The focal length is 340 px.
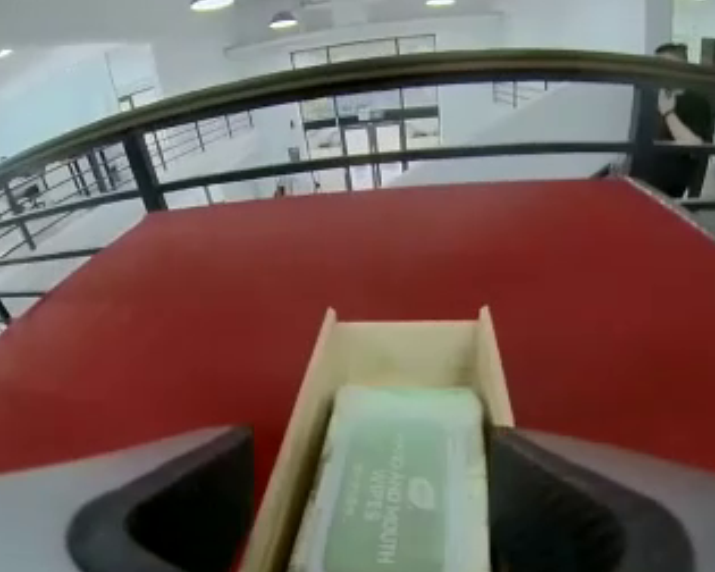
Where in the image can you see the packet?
[387, 534]

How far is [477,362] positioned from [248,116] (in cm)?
841.5

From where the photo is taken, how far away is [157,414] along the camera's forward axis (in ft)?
0.983

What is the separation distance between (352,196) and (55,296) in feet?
2.071

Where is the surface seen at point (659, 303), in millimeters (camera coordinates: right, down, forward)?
(357, 26, 325)

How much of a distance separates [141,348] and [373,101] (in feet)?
26.945

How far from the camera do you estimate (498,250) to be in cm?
47.1

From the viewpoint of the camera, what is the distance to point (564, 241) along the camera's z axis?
0.464 meters

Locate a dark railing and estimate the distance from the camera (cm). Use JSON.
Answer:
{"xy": [387, 80], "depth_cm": 70.3}

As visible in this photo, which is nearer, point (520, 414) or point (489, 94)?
point (520, 414)

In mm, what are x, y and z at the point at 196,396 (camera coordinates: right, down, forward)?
(-160, 111, 316)

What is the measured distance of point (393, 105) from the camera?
287.04 inches

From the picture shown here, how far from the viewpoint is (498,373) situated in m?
0.188

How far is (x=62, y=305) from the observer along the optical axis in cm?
49.0

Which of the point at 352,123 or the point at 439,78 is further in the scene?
the point at 352,123

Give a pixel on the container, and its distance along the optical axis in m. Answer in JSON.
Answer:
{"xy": [398, 357], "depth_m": 0.268}

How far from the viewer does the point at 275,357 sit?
0.352m

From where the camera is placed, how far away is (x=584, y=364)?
28.4cm

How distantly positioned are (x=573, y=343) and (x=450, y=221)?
0.318 meters

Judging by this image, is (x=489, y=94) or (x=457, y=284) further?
(x=489, y=94)
